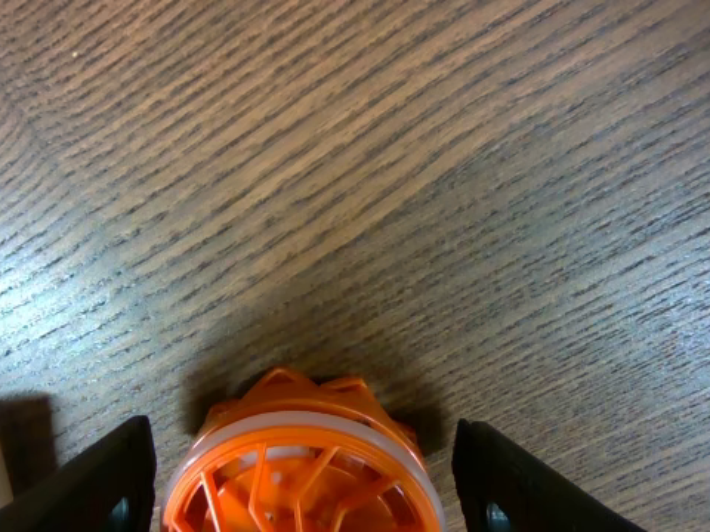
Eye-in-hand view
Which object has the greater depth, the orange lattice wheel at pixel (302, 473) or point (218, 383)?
point (218, 383)
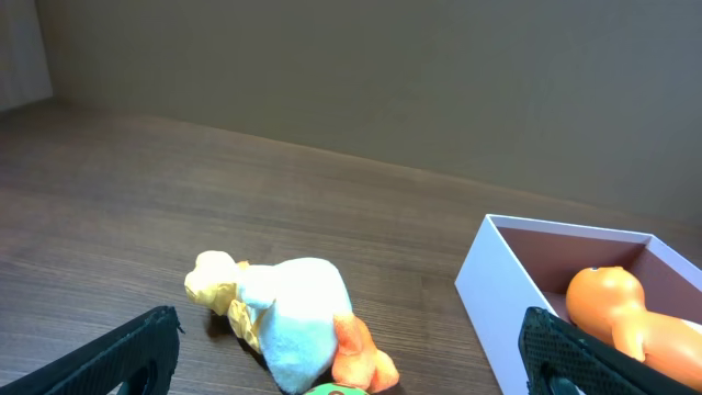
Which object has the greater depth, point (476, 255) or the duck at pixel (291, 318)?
point (476, 255)
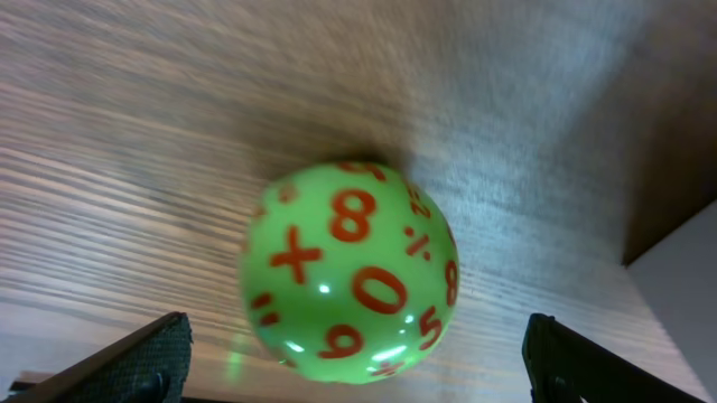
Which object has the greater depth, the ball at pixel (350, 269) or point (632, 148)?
point (632, 148)
